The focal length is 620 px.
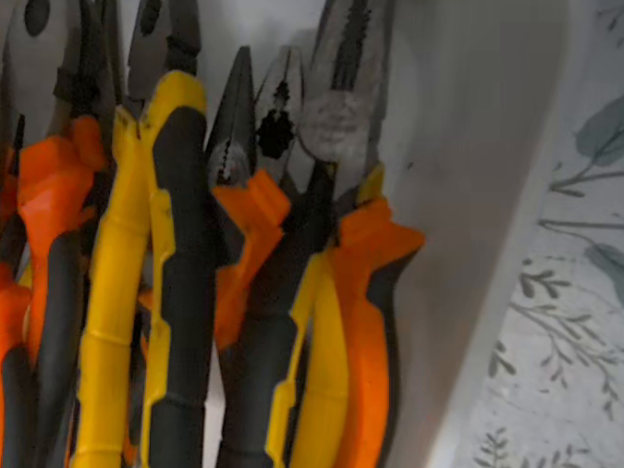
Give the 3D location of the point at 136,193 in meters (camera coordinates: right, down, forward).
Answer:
(-0.053, -0.012, 0.185)

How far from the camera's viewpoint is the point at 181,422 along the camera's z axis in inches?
6.06

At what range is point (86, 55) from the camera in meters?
0.20

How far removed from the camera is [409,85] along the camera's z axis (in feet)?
0.77

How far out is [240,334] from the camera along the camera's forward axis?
0.596ft

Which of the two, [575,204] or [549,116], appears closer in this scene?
[549,116]

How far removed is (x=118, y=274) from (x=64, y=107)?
0.164 feet

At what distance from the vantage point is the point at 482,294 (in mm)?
174

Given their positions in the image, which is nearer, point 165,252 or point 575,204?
point 165,252

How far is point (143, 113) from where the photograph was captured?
0.625ft

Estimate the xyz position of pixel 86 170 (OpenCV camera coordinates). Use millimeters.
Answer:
(-68, -19, 183)

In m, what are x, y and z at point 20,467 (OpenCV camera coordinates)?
(-0.078, 0.060, 0.153)

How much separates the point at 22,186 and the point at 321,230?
87 millimetres

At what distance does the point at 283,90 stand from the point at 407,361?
0.09 meters

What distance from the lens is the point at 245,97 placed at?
20.5cm

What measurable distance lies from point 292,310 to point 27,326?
0.252 feet

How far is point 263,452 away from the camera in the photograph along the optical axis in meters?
0.17

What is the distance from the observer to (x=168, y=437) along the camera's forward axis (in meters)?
0.15

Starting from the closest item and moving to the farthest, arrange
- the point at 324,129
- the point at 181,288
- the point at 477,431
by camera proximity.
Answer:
the point at 181,288 < the point at 324,129 < the point at 477,431

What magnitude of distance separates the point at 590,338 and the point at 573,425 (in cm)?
2.7

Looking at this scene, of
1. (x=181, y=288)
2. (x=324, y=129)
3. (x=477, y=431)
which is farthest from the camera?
(x=477, y=431)

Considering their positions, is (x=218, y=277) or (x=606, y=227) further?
(x=606, y=227)

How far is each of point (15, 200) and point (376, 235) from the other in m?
0.10
